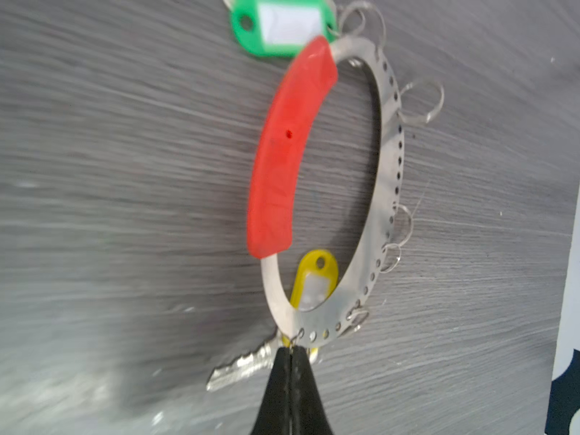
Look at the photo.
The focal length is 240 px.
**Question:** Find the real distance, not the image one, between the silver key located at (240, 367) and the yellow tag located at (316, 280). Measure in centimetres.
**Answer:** My estimate is 5.0 cm.

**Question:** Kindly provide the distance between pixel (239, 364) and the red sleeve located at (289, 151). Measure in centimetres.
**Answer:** Looks like 9.0 cm.

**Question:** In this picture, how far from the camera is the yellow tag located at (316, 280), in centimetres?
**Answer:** The yellow tag located at (316, 280) sits about 11.9 cm away.

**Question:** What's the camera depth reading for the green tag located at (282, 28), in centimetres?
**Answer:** 10.4 cm.

